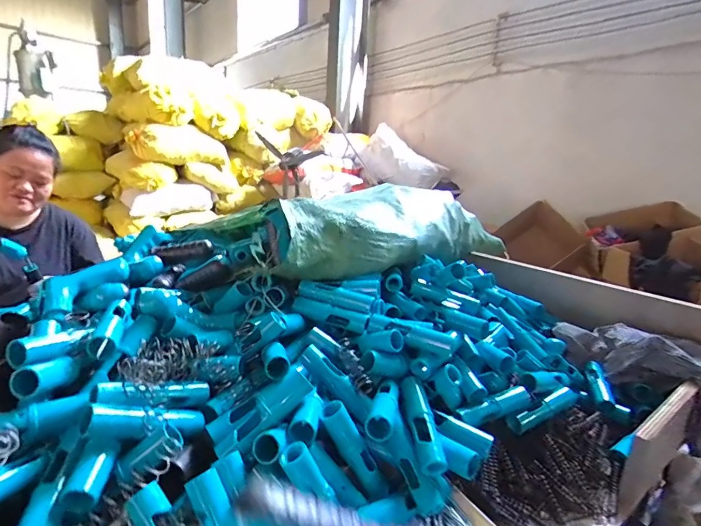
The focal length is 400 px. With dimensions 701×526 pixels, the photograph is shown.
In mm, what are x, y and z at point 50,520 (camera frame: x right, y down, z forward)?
(-258, 222, 347)

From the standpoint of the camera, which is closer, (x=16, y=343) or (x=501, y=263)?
(x=16, y=343)

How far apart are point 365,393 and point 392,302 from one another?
208 mm

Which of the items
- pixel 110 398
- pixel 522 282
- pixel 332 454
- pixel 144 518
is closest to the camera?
pixel 144 518

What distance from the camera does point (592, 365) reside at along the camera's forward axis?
28.89 inches

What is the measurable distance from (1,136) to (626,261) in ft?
8.78

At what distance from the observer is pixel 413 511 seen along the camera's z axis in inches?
17.62

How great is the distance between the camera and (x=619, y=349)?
0.74 meters

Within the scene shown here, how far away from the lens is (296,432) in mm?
433

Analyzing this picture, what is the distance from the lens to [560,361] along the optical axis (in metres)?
0.69

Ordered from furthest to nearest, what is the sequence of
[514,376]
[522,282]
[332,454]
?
1. [522,282]
2. [514,376]
3. [332,454]

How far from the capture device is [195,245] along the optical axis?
69.2 centimetres

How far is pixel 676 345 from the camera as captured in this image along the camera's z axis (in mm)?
698

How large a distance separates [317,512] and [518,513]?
0.42m

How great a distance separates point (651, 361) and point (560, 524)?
1.209ft

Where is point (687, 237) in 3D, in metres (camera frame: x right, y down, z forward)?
(1.663, -0.124, 1.986)

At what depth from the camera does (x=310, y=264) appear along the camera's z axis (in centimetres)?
61.1

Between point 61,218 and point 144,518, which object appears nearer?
point 144,518

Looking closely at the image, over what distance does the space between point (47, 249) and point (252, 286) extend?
105.4 centimetres

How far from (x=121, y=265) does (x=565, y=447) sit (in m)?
0.71

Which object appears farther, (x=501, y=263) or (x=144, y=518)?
(x=501, y=263)

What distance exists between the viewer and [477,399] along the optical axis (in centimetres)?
56.1

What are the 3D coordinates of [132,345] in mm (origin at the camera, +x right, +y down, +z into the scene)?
(-269, 101, 496)
